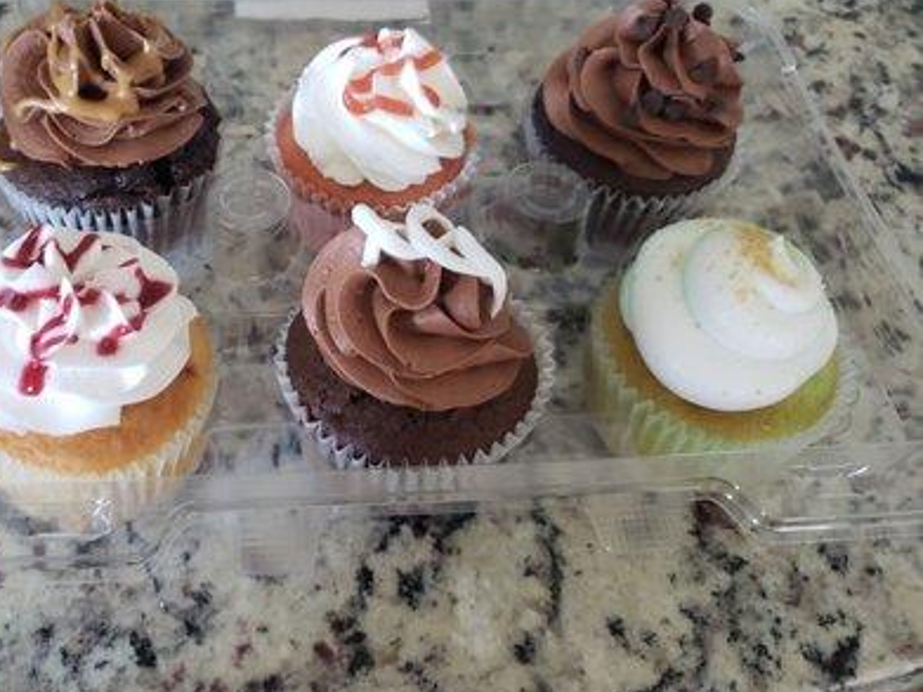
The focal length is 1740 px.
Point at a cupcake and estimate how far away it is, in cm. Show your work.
Pixel: (79, 369)
Edges: (8, 246), (149, 497)
Apparent span = sqrt((149 - 8)^2 + (497 - 246)^2) = 288 px
True span: about 7.4 cm
Distance from the camera = focal length * true span / apparent span = 1740 * 7.4 / 288 = 44.7 cm
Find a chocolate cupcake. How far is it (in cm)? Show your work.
Pixel: (411, 348)
Edges: (312, 265), (522, 438)
Apparent span = sqrt((522 - 312)^2 + (438 - 265)^2) = 272 px
True span: about 7.1 cm
Distance from the camera = focal length * true span / apparent span = 1740 * 7.1 / 272 = 45.4 cm
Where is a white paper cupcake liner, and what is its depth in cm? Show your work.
Pixel: (423, 471)
Edges: (300, 423), (551, 397)
Apparent span = sqrt((551 - 300)^2 + (423 - 397)^2) = 252 px
True span: about 6.7 cm
Distance from the camera = focal length * true span / apparent span = 1740 * 6.7 / 252 = 46.3 cm
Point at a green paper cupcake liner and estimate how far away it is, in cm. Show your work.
Pixel: (673, 431)
Edges: (586, 395), (839, 426)
Apparent span = sqrt((839 - 586)^2 + (426 - 395)^2) = 255 px
True span: about 7.1 cm
Distance from the camera = focal length * true span / apparent span = 1740 * 7.1 / 255 = 48.4 cm
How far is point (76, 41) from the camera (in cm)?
49.2
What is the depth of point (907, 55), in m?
0.60
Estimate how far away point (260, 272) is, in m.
0.52
